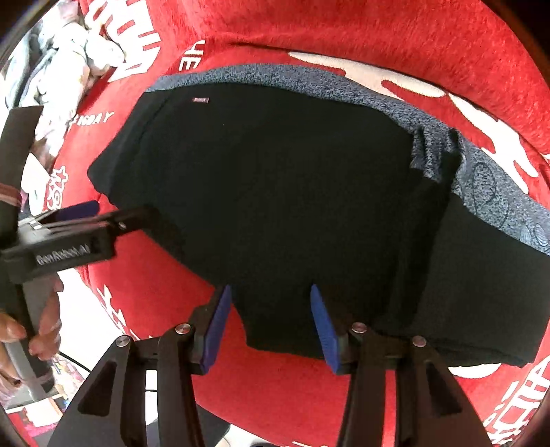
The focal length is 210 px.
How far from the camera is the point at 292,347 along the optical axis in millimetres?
139

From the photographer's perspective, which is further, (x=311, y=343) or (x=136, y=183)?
(x=136, y=183)

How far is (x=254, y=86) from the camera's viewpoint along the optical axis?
157 millimetres

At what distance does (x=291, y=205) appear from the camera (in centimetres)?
13.6

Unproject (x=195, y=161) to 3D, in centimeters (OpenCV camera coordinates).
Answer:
(-6.2, -5.9, 15.7)

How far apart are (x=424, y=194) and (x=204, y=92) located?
21.2 cm

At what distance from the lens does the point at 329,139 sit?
133 mm

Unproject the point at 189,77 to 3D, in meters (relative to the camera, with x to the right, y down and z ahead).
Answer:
(-0.092, -0.175, 0.175)

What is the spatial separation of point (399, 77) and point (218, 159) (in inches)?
8.43

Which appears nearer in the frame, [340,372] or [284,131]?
[340,372]

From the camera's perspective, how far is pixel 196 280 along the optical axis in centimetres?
17.2

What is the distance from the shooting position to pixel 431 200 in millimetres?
109

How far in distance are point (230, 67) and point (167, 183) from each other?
131 mm

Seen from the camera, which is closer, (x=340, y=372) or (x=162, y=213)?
(x=340, y=372)

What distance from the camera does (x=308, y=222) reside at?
0.435 ft

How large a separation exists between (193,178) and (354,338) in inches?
6.00

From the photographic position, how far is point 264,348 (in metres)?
0.148
